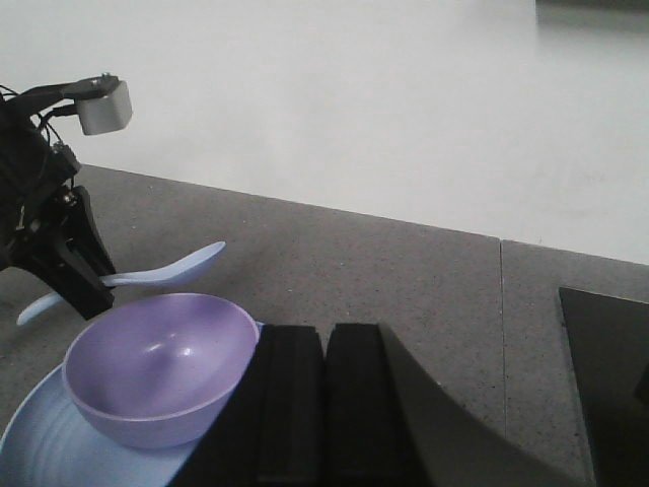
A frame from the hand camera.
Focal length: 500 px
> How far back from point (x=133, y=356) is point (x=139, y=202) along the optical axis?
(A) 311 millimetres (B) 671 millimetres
A
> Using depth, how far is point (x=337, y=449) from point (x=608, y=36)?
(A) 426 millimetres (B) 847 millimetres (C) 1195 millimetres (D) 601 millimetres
D
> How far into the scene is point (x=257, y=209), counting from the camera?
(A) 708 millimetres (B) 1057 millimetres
A
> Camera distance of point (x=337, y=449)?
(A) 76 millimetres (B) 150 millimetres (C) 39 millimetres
A
